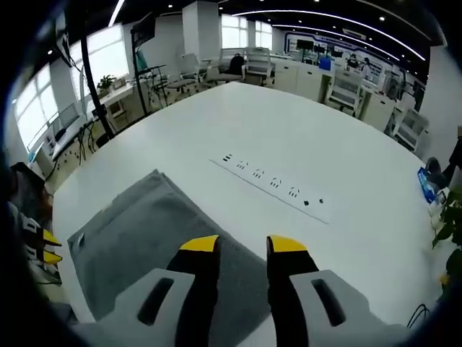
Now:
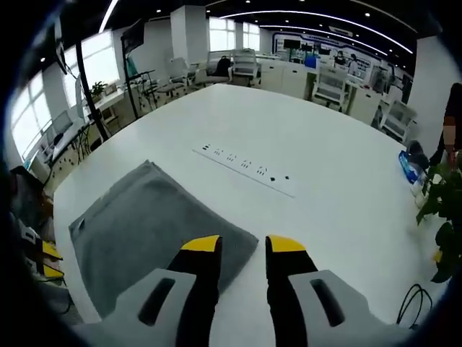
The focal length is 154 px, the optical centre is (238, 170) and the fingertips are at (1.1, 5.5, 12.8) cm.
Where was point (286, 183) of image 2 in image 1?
[318, 208]
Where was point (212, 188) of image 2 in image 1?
[235, 211]
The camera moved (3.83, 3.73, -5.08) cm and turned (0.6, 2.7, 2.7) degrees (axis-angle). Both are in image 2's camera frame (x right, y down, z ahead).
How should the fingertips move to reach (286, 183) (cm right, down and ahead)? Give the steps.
Match in image 1: (318, 208)
Lens distortion: too large to triangulate
Depth by eye ≈ 31.6 cm
Right of the camera ≈ 10.1 cm
Down from the camera ≈ 3.0 cm
From the fingertips = (right, down, depth) - fingertips = (10.1, 3.0, 31.6) - (1.1, 5.5, 12.8) = (9.0, -2.5, 18.8) cm
Between the fingers? no
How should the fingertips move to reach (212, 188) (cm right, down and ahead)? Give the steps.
Match in image 1: (235, 211)
Lens distortion: small
Corrected for the turn = (235, 211) rotated by (-0.6, -2.7, -2.7) degrees = (230, 213)
Parallax in y = 213 - 188 = 25 px
Pixels from centre = 213 - 170 = 43 px
Depth = (focal length · move down - pixels from centre · move ahead) / parallax = (154 · 3.73 - 43 · (-5.08)) / 25 = (574.42 - (-218.44)) / 25 = 792.86 / 25 = 31.7 cm
Right of the camera ≈ -5.5 cm
Down from the camera ≈ 3.8 cm
From the fingertips = (right, down, depth) - fingertips = (-5.5, 3.8, 31.7) - (1.1, 5.5, 12.8) = (-6.6, -1.7, 18.9) cm
Between the fingers? no
